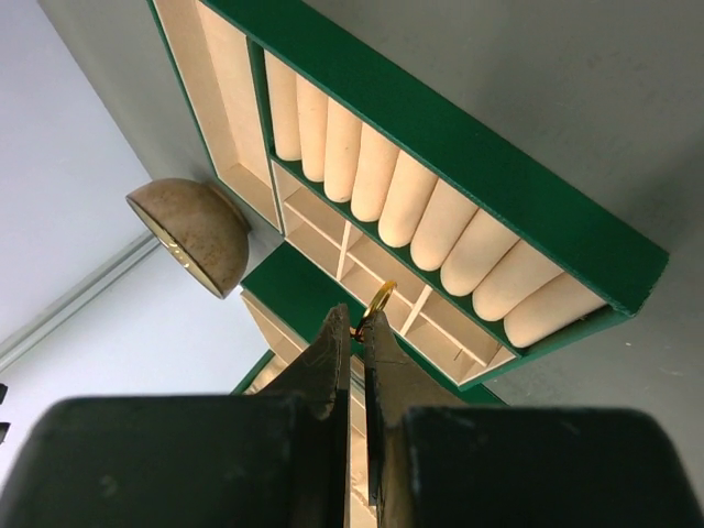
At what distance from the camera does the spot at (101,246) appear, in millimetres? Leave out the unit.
728
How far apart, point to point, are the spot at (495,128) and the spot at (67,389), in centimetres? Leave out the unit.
81.3
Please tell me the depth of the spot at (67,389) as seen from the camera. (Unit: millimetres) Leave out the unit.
703
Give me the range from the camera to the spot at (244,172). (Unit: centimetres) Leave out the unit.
29.6
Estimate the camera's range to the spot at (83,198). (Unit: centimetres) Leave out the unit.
63.6
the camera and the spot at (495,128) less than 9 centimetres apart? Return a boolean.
false
